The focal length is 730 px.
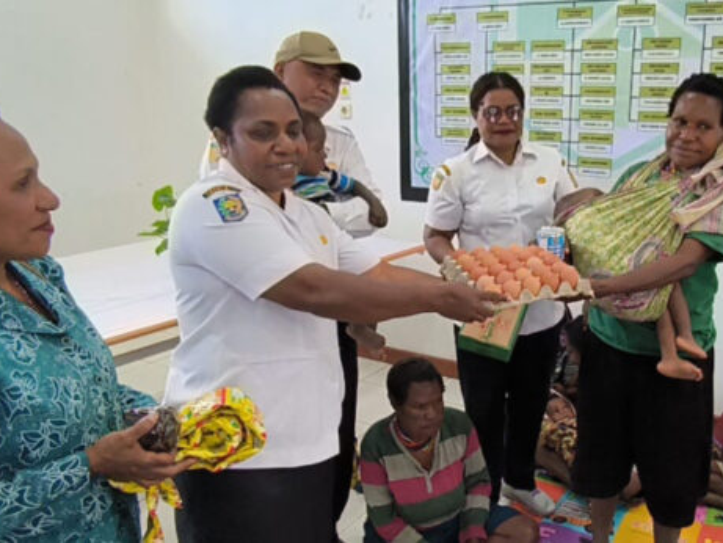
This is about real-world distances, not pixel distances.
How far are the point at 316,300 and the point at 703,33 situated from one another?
8.68 ft

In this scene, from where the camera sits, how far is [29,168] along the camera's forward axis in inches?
41.7

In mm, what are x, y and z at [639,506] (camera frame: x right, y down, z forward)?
(1106, 936, 2939)

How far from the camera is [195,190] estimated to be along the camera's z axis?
137 centimetres

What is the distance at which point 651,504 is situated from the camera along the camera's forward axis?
2.21 metres

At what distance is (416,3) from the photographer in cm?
395

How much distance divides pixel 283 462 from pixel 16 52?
3986 mm

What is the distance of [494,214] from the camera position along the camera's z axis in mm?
2468

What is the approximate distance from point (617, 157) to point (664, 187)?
5.16 feet

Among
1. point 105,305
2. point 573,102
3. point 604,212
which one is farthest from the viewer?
point 573,102

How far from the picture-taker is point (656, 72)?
3.33 meters

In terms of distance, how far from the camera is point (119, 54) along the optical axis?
16.4 feet

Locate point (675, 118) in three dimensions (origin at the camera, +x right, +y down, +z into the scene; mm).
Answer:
(855, -417, 2014)

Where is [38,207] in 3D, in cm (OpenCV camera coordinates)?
(-48, -9, 107)

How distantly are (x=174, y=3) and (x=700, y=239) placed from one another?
13.5 feet

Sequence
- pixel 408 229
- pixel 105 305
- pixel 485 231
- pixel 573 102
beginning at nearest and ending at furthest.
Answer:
pixel 485 231, pixel 105 305, pixel 573 102, pixel 408 229

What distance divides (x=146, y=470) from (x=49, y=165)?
4.06m

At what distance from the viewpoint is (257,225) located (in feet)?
4.33

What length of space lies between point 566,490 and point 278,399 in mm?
2120

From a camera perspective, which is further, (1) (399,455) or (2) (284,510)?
(1) (399,455)

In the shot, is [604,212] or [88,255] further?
[88,255]

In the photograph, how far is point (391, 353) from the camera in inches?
176
